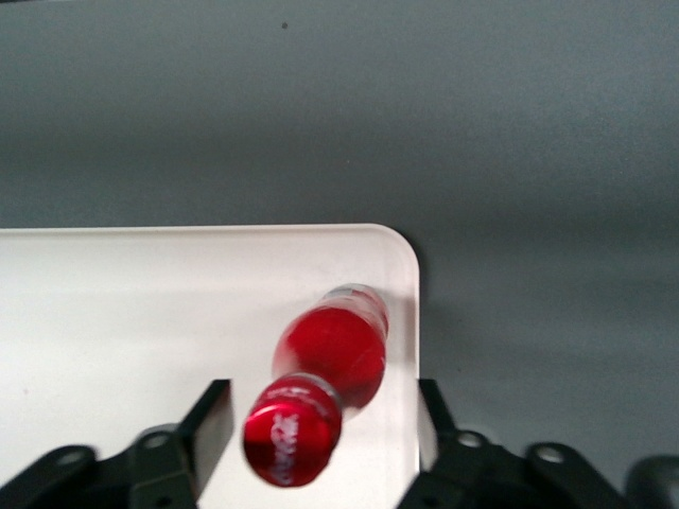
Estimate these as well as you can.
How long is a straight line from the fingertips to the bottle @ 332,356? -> 1.6 cm
